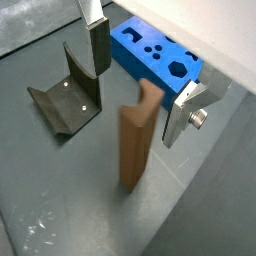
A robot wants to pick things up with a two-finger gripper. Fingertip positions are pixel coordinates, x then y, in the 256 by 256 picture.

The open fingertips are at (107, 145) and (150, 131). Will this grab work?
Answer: No

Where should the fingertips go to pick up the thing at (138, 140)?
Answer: [[125, 92], [158, 160]]

